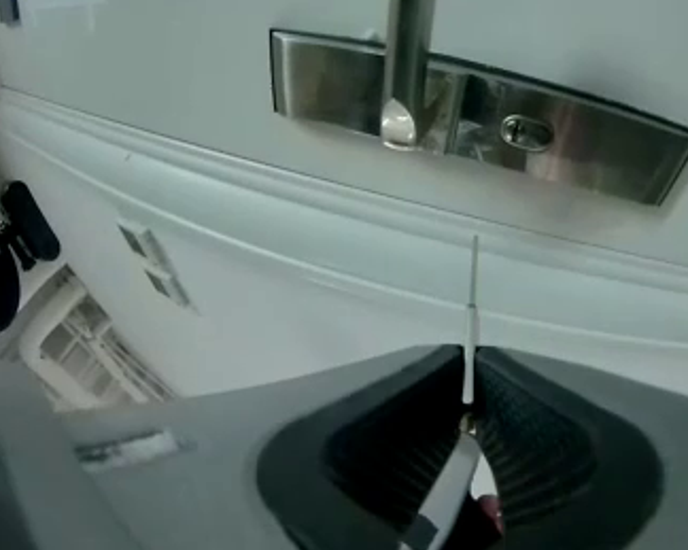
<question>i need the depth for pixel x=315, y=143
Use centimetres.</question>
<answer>26.2 centimetres</answer>
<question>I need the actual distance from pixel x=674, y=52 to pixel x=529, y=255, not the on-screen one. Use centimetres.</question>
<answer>19.6 centimetres</answer>
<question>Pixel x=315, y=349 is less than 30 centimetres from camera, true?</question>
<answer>nope</answer>
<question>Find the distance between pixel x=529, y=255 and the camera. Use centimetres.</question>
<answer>24.5 centimetres</answer>
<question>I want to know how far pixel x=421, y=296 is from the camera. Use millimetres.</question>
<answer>311 millimetres</answer>
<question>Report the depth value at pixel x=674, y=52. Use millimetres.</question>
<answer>88 millimetres</answer>
